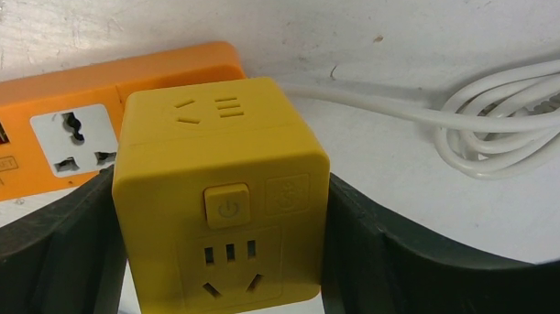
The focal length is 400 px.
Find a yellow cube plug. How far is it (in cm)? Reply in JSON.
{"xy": [221, 182], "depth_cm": 10.3}
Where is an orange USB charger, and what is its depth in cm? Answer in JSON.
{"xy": [3, 141], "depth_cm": 17.9}
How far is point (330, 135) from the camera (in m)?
0.233
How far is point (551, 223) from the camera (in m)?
0.295
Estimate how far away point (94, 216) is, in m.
0.101
